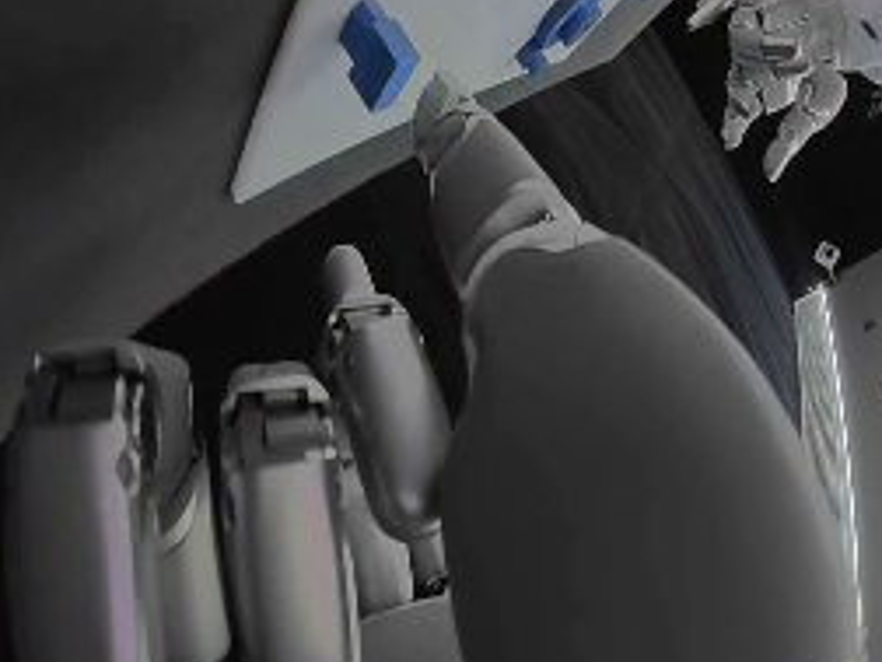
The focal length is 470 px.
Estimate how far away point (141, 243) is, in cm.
15.7
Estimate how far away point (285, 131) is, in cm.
17.6
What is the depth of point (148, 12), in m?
0.087
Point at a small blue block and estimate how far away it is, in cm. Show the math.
Position in the image: (379, 54)
Endpoints: (351, 69), (405, 36)
Size in the image = √((405 - 351)² + (69 - 36)²) = 63 px
Physical size ≈ 2.0 cm
Distance from the camera = focal length · physical size / size in the image = 470 · 2.0 / 63 = 14.9 cm
